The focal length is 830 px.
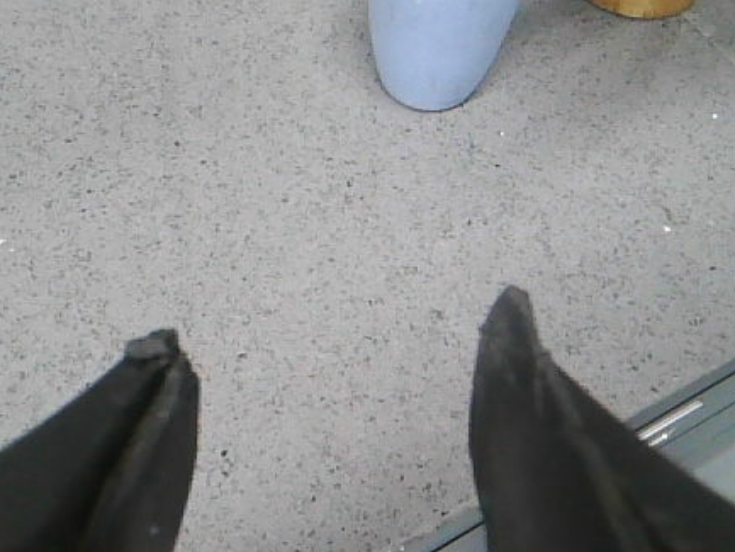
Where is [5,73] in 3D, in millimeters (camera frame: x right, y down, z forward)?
(-192, -107, 434)

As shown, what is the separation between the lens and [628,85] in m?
0.454

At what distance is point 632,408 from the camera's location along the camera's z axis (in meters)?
0.363

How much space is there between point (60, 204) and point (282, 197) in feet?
0.348

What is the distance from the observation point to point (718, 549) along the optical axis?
0.073m

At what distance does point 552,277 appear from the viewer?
39.2 centimetres

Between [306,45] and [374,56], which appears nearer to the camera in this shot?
[374,56]

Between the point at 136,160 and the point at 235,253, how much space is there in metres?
0.075

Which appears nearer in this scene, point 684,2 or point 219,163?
point 219,163

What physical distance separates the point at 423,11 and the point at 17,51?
0.752 ft

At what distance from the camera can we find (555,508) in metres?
0.095

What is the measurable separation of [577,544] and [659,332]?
12.32 inches

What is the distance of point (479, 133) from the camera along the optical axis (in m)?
0.432

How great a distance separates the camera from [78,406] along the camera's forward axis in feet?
0.308

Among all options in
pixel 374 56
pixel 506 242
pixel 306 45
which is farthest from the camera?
pixel 306 45

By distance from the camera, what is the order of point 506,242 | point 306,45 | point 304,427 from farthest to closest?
1. point 306,45
2. point 506,242
3. point 304,427

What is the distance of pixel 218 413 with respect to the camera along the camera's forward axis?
0.351 m

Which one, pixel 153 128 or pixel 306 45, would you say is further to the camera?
pixel 306 45

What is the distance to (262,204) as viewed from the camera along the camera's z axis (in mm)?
402

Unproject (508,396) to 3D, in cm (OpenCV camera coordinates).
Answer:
(1.9, 1.6, 11.2)

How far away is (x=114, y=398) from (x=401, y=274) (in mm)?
296

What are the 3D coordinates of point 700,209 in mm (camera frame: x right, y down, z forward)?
(165, -33, 416)

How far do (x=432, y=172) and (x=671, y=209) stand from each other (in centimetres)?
11.9
